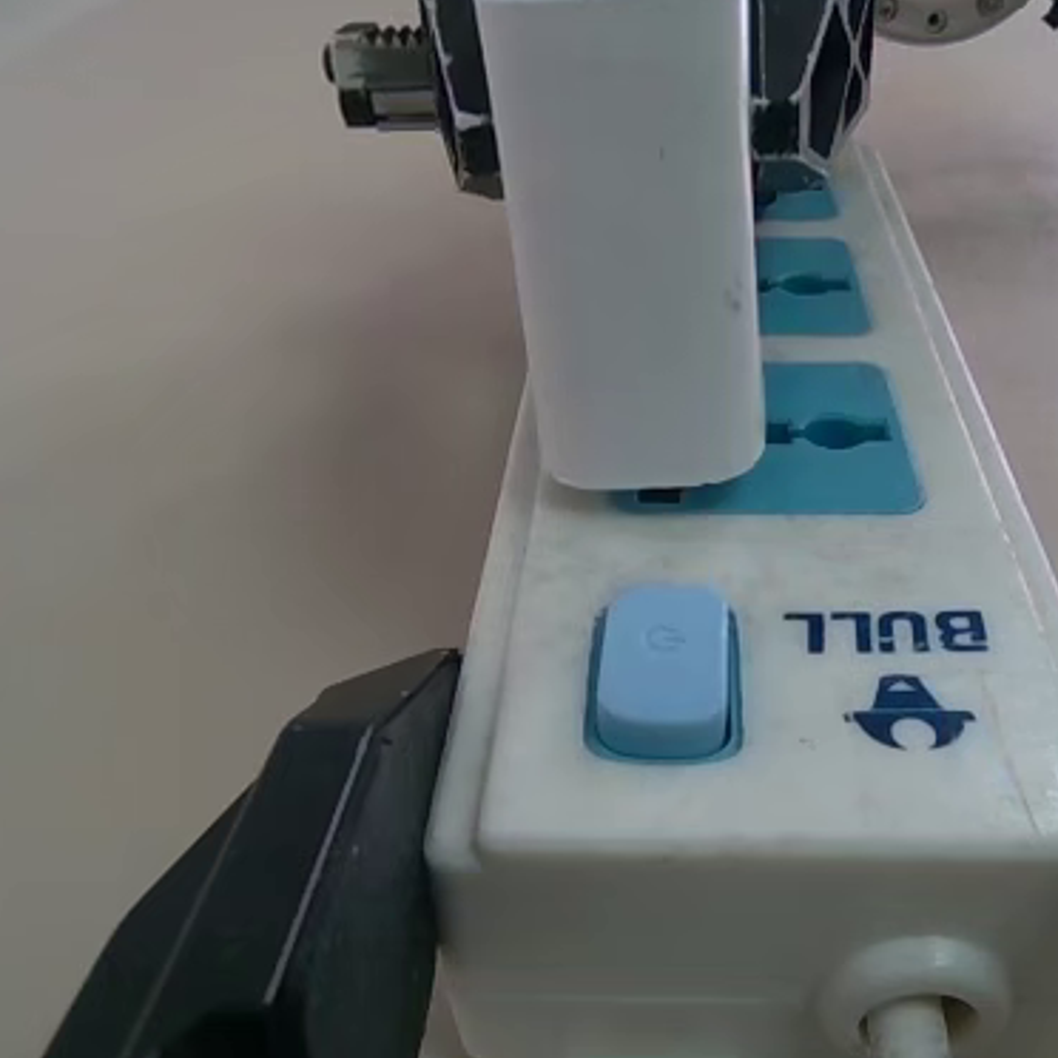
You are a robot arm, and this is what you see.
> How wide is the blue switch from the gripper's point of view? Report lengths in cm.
1.2 centimeters
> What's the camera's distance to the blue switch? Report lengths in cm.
9.4 centimeters
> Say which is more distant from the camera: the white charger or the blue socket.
The blue socket
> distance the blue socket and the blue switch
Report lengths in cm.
4.4 centimeters
